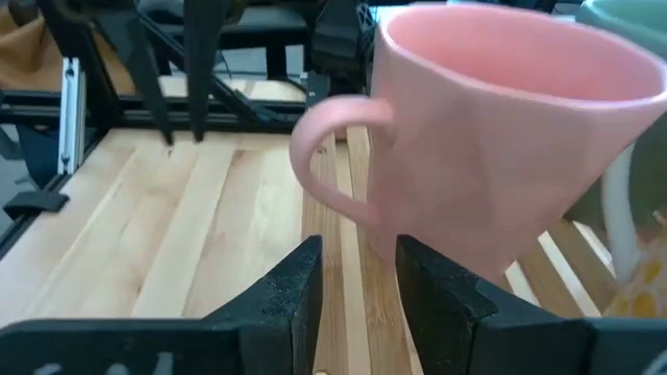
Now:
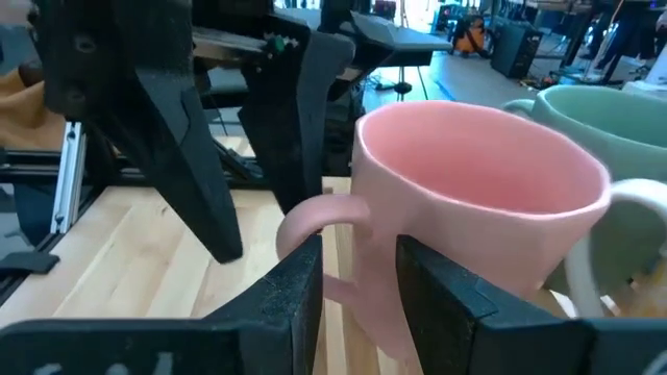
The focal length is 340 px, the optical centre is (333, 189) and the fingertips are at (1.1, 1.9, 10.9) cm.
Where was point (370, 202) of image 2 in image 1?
[393, 102]
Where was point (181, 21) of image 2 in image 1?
out of view
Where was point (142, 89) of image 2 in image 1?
out of view
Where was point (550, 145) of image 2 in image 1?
[600, 47]
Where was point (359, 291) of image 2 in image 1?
[374, 212]
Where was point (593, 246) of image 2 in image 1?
[634, 170]
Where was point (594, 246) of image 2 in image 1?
[635, 170]
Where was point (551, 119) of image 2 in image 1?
[602, 24]
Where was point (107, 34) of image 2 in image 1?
out of view
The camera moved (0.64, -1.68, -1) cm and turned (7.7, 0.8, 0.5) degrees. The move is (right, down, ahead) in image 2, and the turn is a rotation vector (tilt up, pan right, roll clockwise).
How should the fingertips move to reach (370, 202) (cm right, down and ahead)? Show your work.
Same point in image 1: (393, 102)
Lens distortion: small
Corrected for the turn = (393, 102) rotated by (-7.7, -0.8, -0.5) degrees = (386, 149)
Shift in y = 149 - 202 = -53 px
Pixels from centre = 149 - 189 = -40 px
Depth = (focal length × move down - pixels from centre × move ahead) / shift = (340 × (-1.68) - (-40) × (-1)) / (-53) = (-571.2 - 40) / (-53) = -611.2 / (-53) = 11.5 cm
Right of the camera = (x - centre x) × depth / focal length = (370 - 333) × 11.5 / 340 = 1.3 cm
Down from the camera = (y - centre y) × depth / focal length = (202 - 189) × 11.5 / 340 = 0.4 cm
Offset = (right, down, depth) - fingertips = (1.3, 0.4, 11.5) - (1.1, 1.9, 10.9) = (0.2, -1.5, 0.6) cm
Between the fingers? maybe
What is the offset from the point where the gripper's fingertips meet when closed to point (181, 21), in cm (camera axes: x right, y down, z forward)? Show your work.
Same point in image 1: out of view, so can't triangulate
Depth by eye ≈ 9.7 cm
Right of the camera = (x - centre x) × depth / focal length = (181 - 333) × 9.7 / 340 = -4.3 cm
Down from the camera = (y - centre y) × depth / focal length = (21 - 189) × 9.7 / 340 = -4.8 cm
Offset = (right, down, depth) - fingertips = (-4.3, -4.8, 9.7) - (1.1, 1.9, 10.9) = (-5.4, -6.7, -1.2) cm
Between the fingers? no
